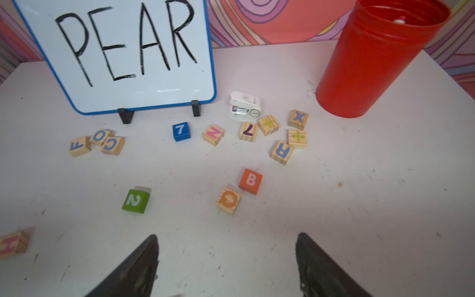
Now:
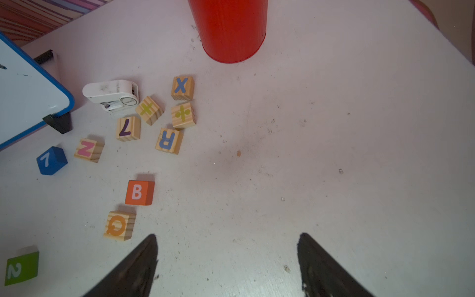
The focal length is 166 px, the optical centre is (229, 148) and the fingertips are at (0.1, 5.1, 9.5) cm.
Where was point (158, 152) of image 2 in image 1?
[268, 157]
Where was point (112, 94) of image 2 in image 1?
[249, 103]
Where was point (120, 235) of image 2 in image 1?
[230, 208]
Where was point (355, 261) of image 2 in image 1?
out of view
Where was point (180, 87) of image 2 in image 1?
[298, 118]
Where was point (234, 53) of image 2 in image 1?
[343, 111]
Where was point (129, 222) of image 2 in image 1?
[238, 200]
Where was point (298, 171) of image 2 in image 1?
[396, 219]
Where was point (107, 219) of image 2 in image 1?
[221, 190]
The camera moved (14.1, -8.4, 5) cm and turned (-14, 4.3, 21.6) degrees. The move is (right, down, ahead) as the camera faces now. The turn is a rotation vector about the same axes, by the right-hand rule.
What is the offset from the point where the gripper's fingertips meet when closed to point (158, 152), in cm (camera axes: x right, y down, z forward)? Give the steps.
Match in image 1: (268, 157)
Lens distortion: small
With the camera's turn undone = (268, 157) rotated by (14, -4.3, -21.6) degrees = (249, 104)
Shift in x = 249 - 158 = 91 px
Pixels from centre = 249 - 229 = 20 px
Depth = (focal length * move right - pixels from centre * move ahead) / shift = (166 * 14.1 - 20 * 5) / 91 = (2340.6 - 100) / 91 = 2240.6 / 91 = 24.6 cm
Right of the camera = (x - centre x) * depth / focal length = (158 - 229) * 24.6 / 166 = -10.5 cm
Down from the camera = (y - centre y) * depth / focal length = (152 - 148) * 24.6 / 166 = 0.6 cm
From the fingertips = (right, down, depth) - fingertips = (-10.5, 0.6, 24.6) - (0.1, 5.1, 9.5) = (-10.6, -4.5, 15.1) cm
Between the fingers? no
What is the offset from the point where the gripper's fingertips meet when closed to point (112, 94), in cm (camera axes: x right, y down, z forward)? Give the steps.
Match in image 1: (249, 103)
Lens distortion: small
With the camera's turn undone = (249, 103) rotated by (14, -4.3, -21.6) degrees = (210, 54)
Shift in x = 210 - 112 = 98 px
Pixels from centre = 210 - 229 = -19 px
Depth = (focal length * move right - pixels from centre * move ahead) / shift = (166 * 14.1 - (-19) * 5) / 98 = (2340.6 - (-95)) / 98 = 2435.6 / 98 = 24.9 cm
Right of the camera ≈ -17.5 cm
Down from the camera ≈ -7.6 cm
From the fingertips = (right, down, depth) - fingertips = (-17.5, -7.6, 24.9) - (0.1, 5.1, 9.5) = (-17.6, -12.7, 15.4) cm
Between the fingers? no
